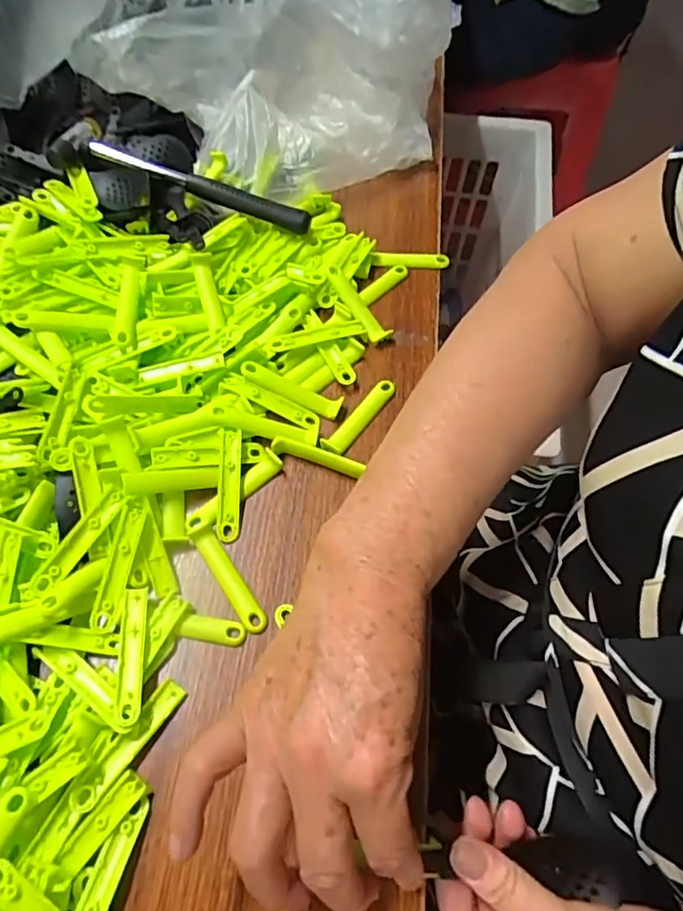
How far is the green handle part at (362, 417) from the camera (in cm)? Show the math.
Edges: (394, 384), (328, 451)
Physical size ~ 6.8 cm
Size in the image = sqrt((394 - 328)**2 + (451 - 384)**2) = 94 px
Focal length ~ 570 px
Distance = focal length * physical size / size in the image = 570 * 6.8 / 94 = 41.2 cm
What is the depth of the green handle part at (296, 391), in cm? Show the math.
Edges: (240, 369), (339, 412)
Physical size ~ 7.8 cm
Size in the image = sqrt((339 - 240)**2 + (412 - 369)**2) = 108 px
Distance = focal length * physical size / size in the image = 570 * 7.8 / 108 = 41.2 cm
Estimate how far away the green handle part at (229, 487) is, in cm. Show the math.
Edges: (230, 429), (229, 543)
Physical size ~ 7.6 cm
Size in the image = sqrt((230 - 229)**2 + (543 - 429)**2) = 114 px
Distance = focal length * physical size / size in the image = 570 * 7.6 / 114 = 38.0 cm
